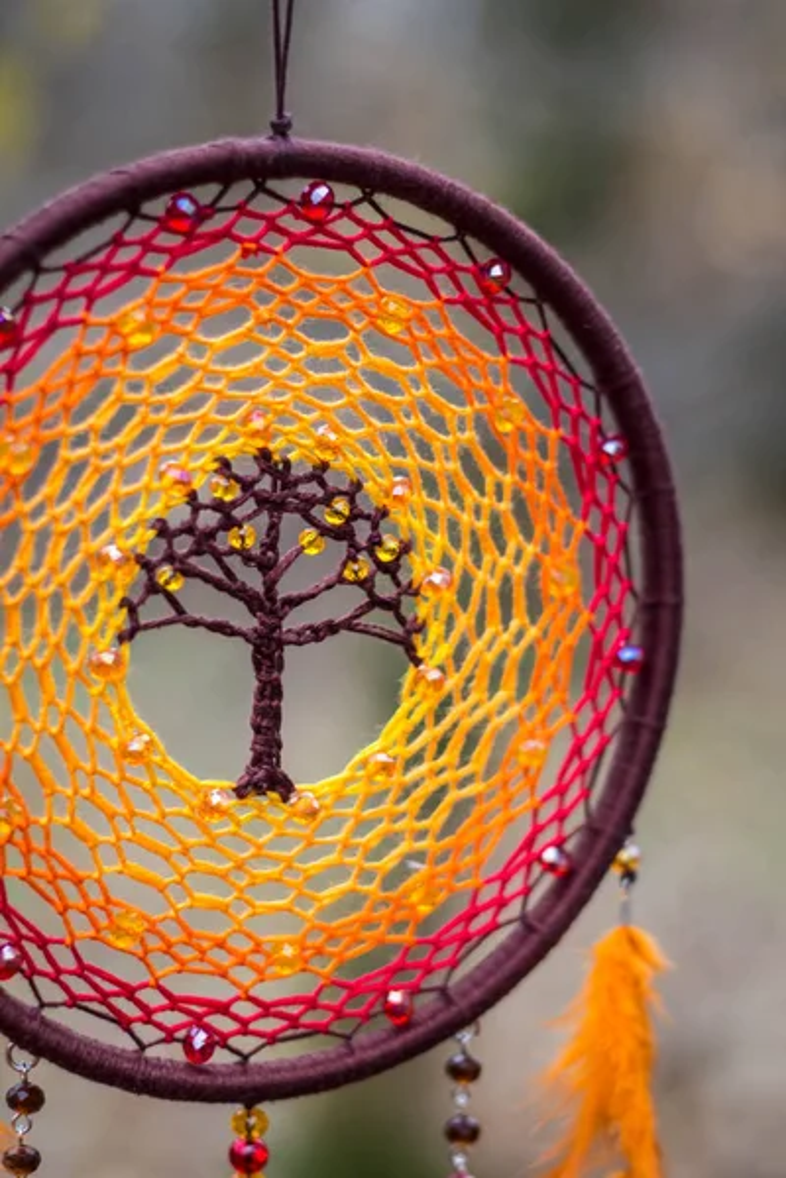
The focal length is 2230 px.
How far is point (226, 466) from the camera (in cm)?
36.3
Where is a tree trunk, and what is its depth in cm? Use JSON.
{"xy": [266, 715], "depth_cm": 36.4}
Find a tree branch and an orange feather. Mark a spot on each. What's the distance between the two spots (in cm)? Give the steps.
Tree branch: at (189, 625), depth ~ 35.6 cm
Orange feather: at (610, 1063), depth ~ 40.0 cm
Gap across the image ~ 10.7 cm
Depth gap = 40.0 - 35.6 = 4.4 cm
Distance = sqrt(gap across the image**2 + depth gap**2) = sqrt(10.7**2 + 4.4**2) = 11.6 cm
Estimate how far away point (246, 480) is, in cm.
36.3
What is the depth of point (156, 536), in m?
0.36
